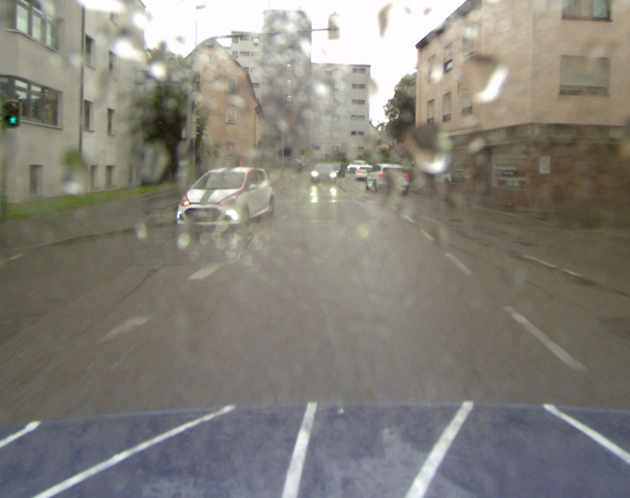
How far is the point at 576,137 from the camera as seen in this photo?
16.5 metres

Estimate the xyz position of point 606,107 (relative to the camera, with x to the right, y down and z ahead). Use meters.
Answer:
(10.65, -5.18, 16.23)

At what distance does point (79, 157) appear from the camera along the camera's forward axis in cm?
1945

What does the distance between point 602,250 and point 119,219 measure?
11967mm

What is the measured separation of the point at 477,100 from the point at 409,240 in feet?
45.6

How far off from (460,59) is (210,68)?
24310 mm

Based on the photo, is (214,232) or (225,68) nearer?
(214,232)

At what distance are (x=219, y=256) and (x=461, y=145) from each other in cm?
1642

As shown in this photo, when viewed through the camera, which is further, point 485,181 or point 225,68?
point 225,68

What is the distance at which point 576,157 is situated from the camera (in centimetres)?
1666

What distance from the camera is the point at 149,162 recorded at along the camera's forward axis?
29.3 metres

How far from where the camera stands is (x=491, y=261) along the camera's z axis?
8329 mm

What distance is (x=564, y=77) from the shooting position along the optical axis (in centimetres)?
1595

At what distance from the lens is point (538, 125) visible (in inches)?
639

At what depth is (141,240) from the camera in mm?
10899

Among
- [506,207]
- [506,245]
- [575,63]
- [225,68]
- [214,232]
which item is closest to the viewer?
[506,245]

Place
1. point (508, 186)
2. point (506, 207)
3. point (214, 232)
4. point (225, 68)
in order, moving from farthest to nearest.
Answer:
point (225, 68) > point (508, 186) > point (506, 207) > point (214, 232)

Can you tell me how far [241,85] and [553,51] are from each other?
29.2 meters

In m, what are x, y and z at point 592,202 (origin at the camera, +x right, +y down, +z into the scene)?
(10.27, -1.81, 17.03)

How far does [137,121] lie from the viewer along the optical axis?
26.7 metres

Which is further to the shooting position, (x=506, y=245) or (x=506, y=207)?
(x=506, y=207)

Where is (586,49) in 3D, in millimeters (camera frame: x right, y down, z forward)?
(9863, -7220, 15771)

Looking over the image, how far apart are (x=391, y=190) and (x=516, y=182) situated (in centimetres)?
623
